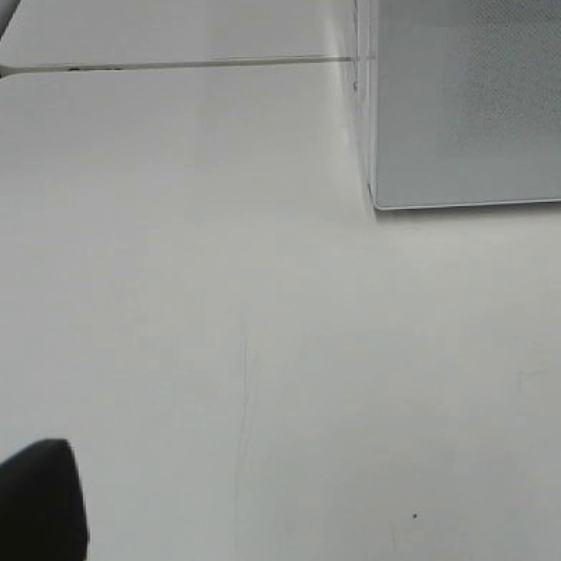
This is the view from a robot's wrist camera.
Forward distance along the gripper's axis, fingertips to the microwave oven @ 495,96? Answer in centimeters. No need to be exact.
38 centimeters in the pointing direction.
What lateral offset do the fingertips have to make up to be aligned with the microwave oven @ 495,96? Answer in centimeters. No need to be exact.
9 centimeters right.
